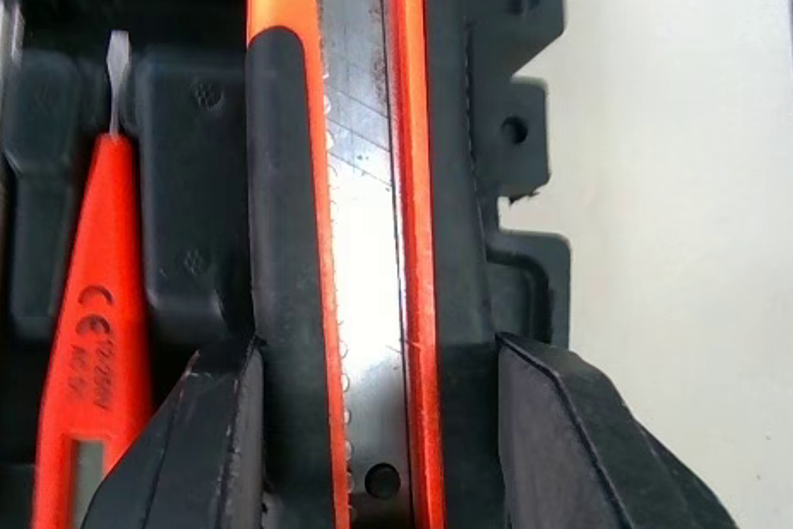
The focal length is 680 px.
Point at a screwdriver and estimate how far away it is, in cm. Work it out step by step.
Pixel: (96, 398)
Edge pixels: (54, 345), (148, 363)
Size in the image = √((148 − 54)² + (363 − 345)²) = 96 px
Actual size ≈ 1.5 cm
Depth = focal length × actual size ÷ size in the image = 680 × 1.5 ÷ 96 = 10.6 cm
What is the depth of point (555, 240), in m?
0.11
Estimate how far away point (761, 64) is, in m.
0.15
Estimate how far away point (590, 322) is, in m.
0.13
